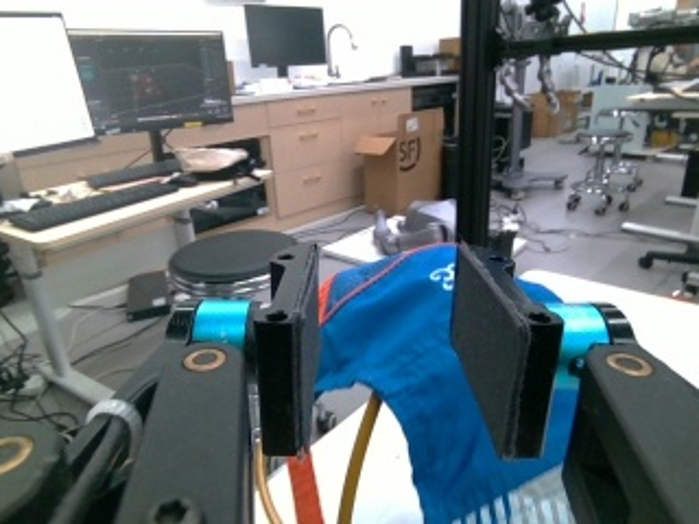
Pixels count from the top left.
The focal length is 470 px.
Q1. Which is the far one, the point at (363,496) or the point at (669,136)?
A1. point at (669,136)

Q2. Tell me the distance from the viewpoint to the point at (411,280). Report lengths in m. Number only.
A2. 0.16

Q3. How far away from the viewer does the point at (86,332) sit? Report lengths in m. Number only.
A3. 1.91

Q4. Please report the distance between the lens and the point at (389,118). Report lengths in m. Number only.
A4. 3.36

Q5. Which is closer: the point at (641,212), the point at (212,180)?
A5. point at (212,180)

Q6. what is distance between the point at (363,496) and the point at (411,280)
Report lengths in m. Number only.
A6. 0.28

